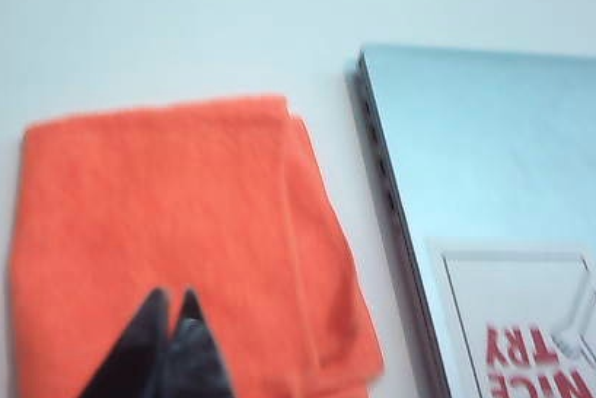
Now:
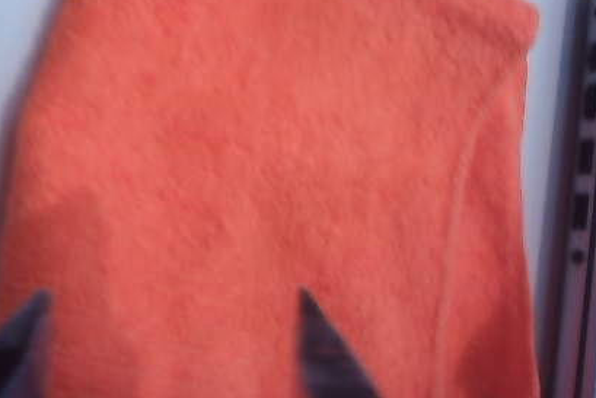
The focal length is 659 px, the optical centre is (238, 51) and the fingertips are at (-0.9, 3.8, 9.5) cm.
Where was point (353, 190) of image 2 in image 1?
[212, 238]
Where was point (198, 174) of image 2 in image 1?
[112, 261]
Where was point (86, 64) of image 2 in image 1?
[34, 228]
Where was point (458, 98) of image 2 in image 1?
[260, 163]
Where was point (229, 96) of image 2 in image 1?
[119, 215]
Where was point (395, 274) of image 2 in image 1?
[256, 279]
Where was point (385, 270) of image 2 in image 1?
[248, 278]
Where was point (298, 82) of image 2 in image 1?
[157, 193]
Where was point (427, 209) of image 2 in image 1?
[268, 234]
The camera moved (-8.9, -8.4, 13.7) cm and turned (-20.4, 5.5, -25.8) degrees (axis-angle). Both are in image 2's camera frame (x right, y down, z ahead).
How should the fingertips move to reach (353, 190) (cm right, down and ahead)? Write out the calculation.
In image 1: (212, 238)
Lens distortion: small
With the camera's turn undone = (212, 238) rotated by (20.4, -5.5, 25.8) degrees = (126, -37)
Shift in x = 126 − 353 = -227 px
Pixels from centre = 126 − 238 = -112 px
Depth = (focal length × move right − pixels from centre × move ahead) ÷ shift = (659 × (-8.9) − (-112) × 13.7) ÷ (-227) = (-5865.1 − (-1534.4)) ÷ (-227) = -4330.7 ÷ (-227) = 19.1 cm
Right of the camera = (x − centre x) × depth ÷ focal length = (353 − 238) × 19.1 ÷ 659 = 3.3 cm
Down from the camera = (y − centre y) × depth ÷ focal length = (190 − 51) × 19.1 ÷ 659 = 4.0 cm
From the fingertips = (right, down, depth) − fingertips = (3.3, 4.0, 19.1) − (-0.9, 3.8, 9.5) = (4.2, 0.2, 9.6) cm
Would the fingertips close on that exact spot? no
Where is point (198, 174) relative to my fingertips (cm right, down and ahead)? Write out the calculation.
In image 1: (112, 261)
Lens distortion: small
With the camera's turn undone = (112, 261) rotated by (20.4, -5.5, 25.8) degrees = (24, -59)
Shift in y = -59 − 174 = -233 px
Pixels from centre = -59 − 51 = -110 px
Depth = (focal length × move down − pixels from centre × move ahead) ÷ shift = (659 × (-8.4) − (-110) × 13.7) ÷ (-233) = (-5535.6 − (-1507)) ÷ (-233) = -4028.6 ÷ (-233) = 17.3 cm
Right of the camera = (x − centre x) × depth ÷ focal length = (198 − 238) × 17.3 ÷ 659 = -1.1 cm
Down from the camera = (y − centre y) × depth ÷ focal length = (174 − 51) × 17.3 ÷ 659 = 3.2 cm
From the fingertips = (right, down, depth) − fingertips = (-1.1, 3.2, 17.3) − (-0.9, 3.8, 9.5) = (-0.2, -0.6, 7.8) cm
Would the fingertips close on that exact spot? no
